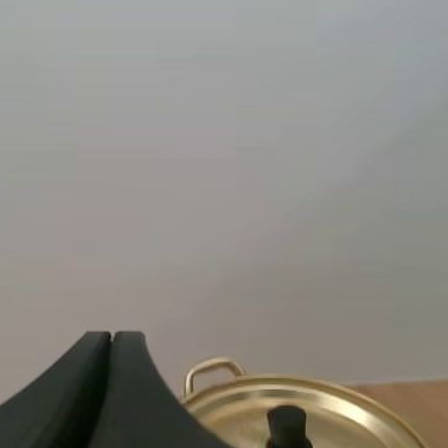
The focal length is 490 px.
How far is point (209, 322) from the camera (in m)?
0.49
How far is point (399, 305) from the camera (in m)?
0.49
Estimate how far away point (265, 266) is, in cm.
48.2
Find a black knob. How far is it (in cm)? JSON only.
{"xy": [288, 444], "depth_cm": 28.6}
